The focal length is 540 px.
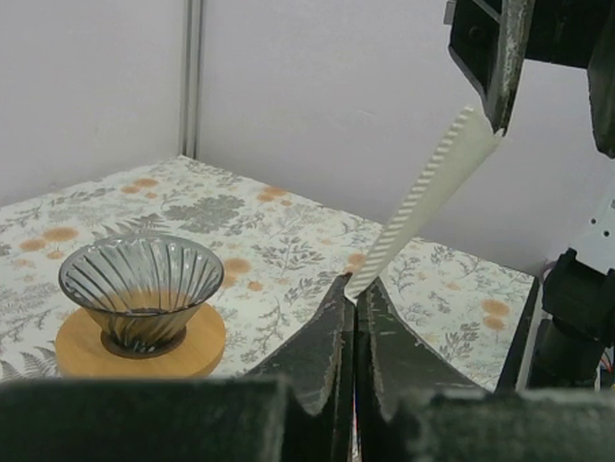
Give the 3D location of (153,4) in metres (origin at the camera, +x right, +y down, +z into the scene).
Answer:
(-0.262, -0.385, 0.925)

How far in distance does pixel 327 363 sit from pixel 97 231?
2.441 ft

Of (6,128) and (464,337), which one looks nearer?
(464,337)

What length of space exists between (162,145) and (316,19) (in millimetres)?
386

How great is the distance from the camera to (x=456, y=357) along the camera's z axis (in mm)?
605

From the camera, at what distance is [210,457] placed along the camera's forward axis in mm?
33

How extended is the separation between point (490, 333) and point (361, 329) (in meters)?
0.60

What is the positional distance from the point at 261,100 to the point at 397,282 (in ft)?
1.53

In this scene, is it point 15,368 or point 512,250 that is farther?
point 512,250

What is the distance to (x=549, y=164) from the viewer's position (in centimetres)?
79.9

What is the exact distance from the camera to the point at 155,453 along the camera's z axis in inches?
1.33

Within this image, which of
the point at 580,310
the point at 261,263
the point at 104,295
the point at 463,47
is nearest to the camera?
the point at 463,47

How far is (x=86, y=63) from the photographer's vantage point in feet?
2.80

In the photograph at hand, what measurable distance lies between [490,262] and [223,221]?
16.75 inches

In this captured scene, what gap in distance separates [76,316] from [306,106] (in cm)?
64.2

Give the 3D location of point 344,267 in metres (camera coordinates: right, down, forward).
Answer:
(0.054, 0.052, 0.762)

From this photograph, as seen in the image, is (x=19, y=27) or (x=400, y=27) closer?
(x=19, y=27)

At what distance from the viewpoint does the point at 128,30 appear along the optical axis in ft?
2.96

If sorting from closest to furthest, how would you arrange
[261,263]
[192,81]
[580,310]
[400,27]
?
[580,310]
[261,263]
[400,27]
[192,81]

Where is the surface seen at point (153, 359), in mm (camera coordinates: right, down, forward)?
(-108, 90, 392)

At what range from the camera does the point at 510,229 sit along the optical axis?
0.86 m

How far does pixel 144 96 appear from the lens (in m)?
0.98

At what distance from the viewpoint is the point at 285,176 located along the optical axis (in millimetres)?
1035
